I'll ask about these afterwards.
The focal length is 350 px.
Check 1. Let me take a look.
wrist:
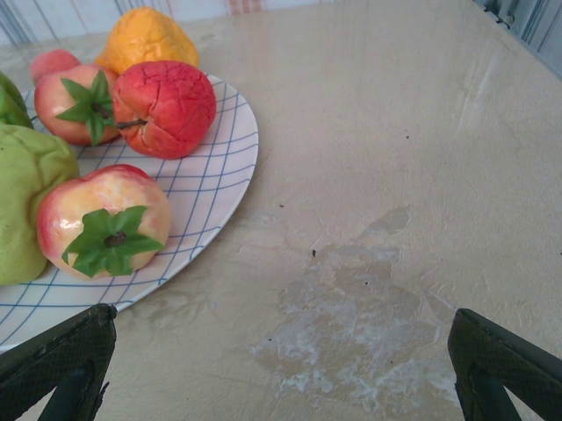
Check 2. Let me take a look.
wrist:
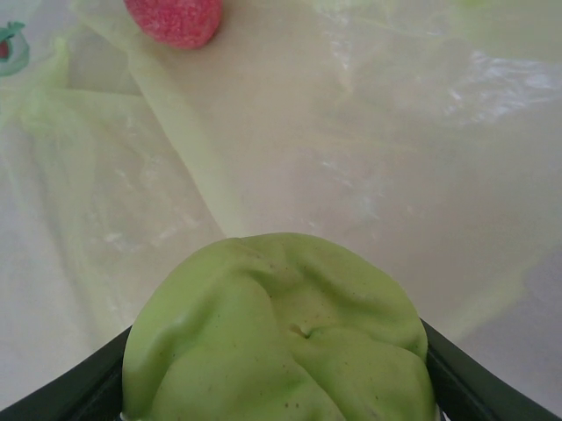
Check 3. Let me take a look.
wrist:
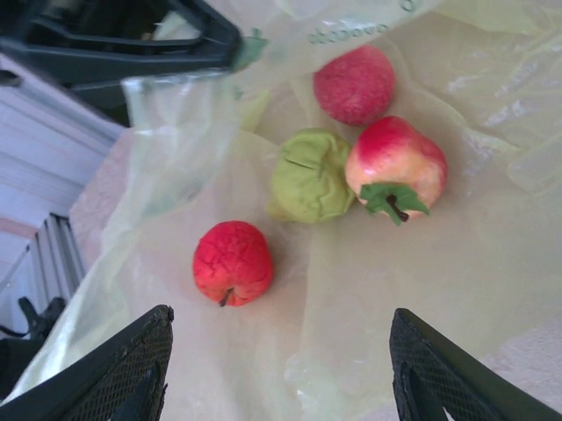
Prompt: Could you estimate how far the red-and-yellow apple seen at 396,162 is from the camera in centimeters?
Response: 19.7

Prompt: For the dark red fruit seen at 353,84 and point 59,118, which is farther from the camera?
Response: point 59,118

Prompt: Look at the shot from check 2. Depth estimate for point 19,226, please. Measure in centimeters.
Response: 26.0

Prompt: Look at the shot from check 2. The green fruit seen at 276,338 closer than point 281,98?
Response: Yep

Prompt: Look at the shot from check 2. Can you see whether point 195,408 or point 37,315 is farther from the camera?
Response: point 37,315

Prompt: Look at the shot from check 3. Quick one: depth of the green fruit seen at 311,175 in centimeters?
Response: 22.8

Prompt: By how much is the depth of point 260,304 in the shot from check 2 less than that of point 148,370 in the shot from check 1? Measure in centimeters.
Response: 8.2

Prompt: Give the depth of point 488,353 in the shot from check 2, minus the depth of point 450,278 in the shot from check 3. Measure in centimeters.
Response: -6.4

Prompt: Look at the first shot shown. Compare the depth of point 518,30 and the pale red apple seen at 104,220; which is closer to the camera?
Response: pale red apple seen at 104,220

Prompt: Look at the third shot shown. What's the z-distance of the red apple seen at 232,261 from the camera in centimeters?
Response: 25.1

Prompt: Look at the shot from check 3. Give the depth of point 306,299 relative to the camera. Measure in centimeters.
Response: 25.7

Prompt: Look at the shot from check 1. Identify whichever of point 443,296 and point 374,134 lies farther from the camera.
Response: point 374,134

